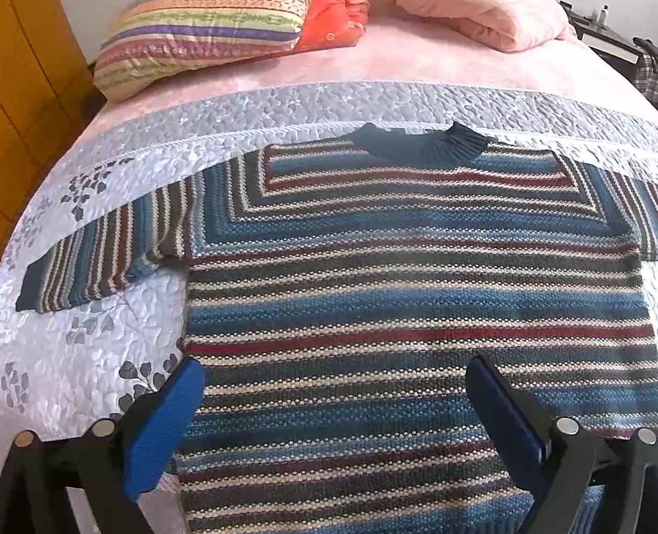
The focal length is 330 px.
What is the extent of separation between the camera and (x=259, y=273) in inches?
12.62

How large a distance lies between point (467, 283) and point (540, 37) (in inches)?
32.05

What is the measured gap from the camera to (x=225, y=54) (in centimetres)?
55.5

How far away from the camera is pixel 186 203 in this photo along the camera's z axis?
393mm

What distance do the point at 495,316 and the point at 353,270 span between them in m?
0.144

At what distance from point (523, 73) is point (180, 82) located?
80.8cm

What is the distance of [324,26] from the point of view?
60.1 centimetres

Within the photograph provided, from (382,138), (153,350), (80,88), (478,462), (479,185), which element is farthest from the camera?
(80,88)

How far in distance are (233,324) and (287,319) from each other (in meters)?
0.052

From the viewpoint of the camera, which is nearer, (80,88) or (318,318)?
(318,318)

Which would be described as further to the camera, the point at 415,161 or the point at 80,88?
the point at 80,88

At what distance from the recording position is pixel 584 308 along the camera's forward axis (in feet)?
0.864

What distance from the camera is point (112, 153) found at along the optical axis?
512 mm

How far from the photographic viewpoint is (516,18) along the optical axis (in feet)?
1.687

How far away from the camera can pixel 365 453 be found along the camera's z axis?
227 millimetres

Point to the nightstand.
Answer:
(607, 43)

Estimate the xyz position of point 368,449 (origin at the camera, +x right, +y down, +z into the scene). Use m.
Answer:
(0.031, 0.144, 0.229)

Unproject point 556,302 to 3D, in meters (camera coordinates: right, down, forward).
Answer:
(0.232, 0.037, 0.274)
